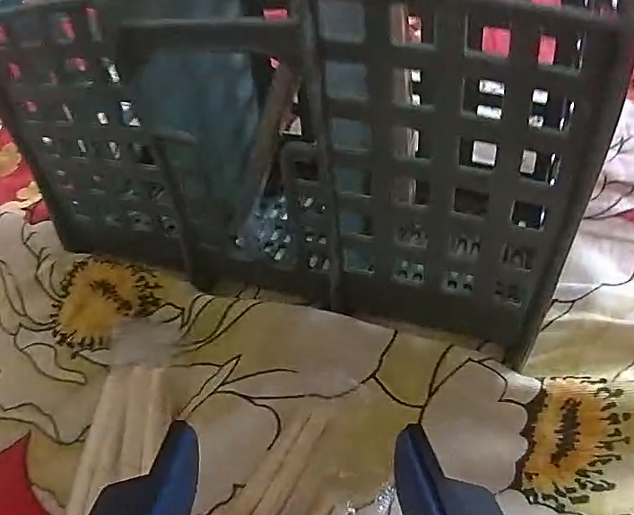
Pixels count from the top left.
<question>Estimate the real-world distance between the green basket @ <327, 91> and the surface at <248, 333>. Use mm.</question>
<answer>76 mm</answer>
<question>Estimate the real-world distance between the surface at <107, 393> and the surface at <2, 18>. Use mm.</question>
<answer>115 mm</answer>
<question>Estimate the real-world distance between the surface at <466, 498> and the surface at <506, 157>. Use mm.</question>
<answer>68 mm</answer>
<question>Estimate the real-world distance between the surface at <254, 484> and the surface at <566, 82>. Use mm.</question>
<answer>118 mm</answer>
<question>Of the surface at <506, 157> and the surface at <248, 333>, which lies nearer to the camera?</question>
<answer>the surface at <506, 157></answer>
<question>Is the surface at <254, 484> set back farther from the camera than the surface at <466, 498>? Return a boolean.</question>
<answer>true</answer>
